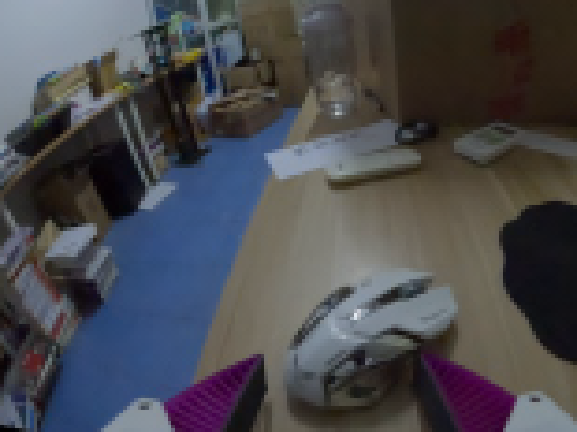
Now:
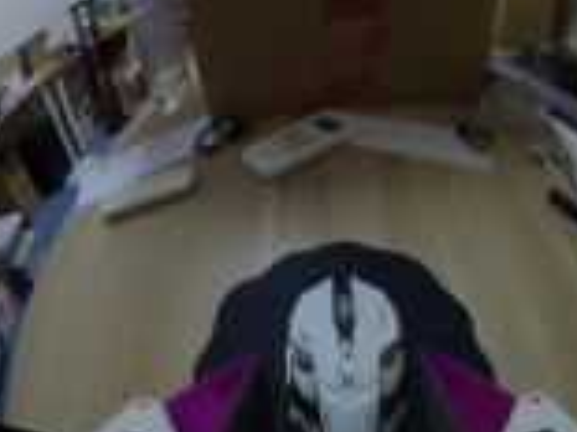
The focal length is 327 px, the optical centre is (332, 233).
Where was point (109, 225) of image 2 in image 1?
[338, 190]
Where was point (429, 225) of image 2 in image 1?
out of view
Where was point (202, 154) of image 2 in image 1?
[407, 145]
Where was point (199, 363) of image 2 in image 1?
[504, 274]
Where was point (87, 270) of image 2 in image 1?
[332, 222]
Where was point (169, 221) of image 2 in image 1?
[412, 187]
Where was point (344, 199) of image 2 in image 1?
[539, 178]
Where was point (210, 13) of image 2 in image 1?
[414, 28]
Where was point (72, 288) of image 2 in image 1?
[316, 238]
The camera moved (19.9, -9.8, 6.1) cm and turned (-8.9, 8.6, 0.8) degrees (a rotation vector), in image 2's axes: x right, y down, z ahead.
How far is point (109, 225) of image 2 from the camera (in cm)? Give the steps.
In image 1: (338, 190)
Lens distortion: too large to triangulate
Depth ≈ 29.9 cm
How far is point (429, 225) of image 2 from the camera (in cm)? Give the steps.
In image 1: out of view, so can't triangulate
Depth ≈ 28.7 cm
